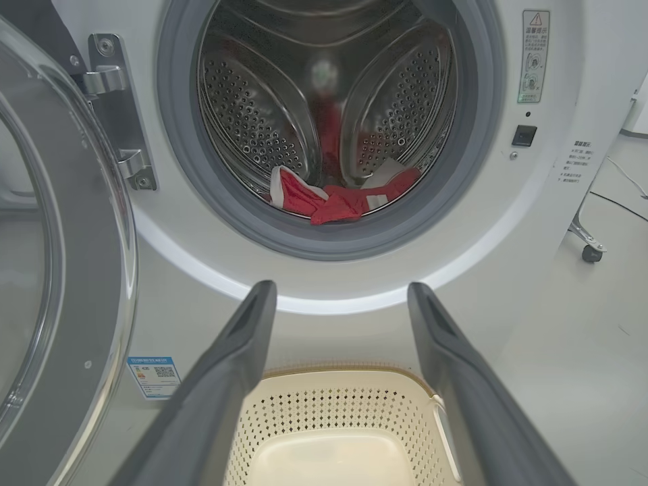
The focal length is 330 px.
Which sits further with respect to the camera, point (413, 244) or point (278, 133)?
point (278, 133)

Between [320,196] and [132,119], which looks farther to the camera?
[320,196]

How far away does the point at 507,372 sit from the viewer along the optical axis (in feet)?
1.938

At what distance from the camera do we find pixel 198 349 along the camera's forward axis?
0.449m

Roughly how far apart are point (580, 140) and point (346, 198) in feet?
0.870

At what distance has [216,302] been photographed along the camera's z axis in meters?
0.402

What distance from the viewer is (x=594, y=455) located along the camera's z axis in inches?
18.55

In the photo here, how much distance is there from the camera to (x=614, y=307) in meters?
0.755

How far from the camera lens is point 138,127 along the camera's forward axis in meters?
0.302

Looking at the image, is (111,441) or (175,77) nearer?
(175,77)

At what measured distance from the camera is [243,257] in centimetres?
39.1

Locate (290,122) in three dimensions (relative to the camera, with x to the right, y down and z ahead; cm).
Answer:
(-6.3, -22.5, 62.3)

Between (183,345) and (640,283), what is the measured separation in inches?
43.91

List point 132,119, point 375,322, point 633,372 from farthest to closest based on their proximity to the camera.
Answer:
point 633,372, point 375,322, point 132,119

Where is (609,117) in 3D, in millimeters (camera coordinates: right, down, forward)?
(266, -118, 284)

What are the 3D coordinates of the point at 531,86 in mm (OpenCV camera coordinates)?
(189, -143, 284)

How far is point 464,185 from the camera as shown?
1.105 ft

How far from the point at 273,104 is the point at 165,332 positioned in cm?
41.8

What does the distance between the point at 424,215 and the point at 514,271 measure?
0.139 m

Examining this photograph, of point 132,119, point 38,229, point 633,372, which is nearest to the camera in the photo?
point 38,229

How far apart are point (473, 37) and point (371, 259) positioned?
0.243 meters

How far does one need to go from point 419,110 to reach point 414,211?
29.6cm

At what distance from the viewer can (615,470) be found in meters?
0.452
